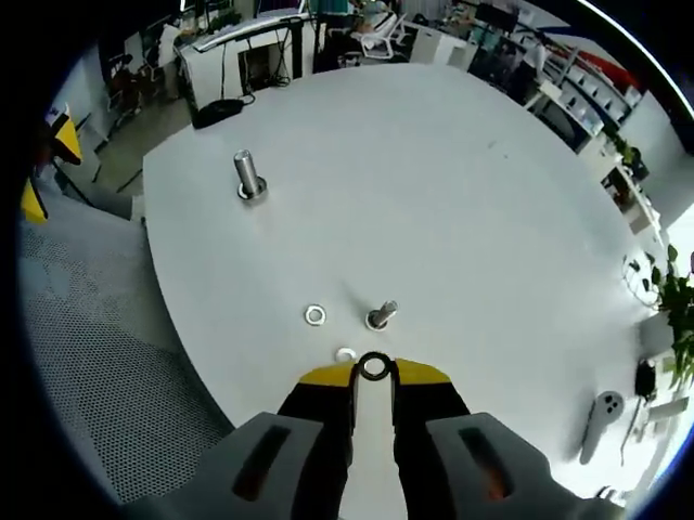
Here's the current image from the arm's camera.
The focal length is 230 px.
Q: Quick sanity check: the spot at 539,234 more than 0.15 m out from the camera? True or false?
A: True.
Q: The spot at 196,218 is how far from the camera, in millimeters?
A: 229 mm.
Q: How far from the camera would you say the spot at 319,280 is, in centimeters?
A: 21.7 cm.
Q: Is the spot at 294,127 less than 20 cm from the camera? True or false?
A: False.
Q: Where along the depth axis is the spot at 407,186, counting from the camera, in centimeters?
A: 28.3 cm.
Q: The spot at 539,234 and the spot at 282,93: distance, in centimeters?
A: 56.3 cm.
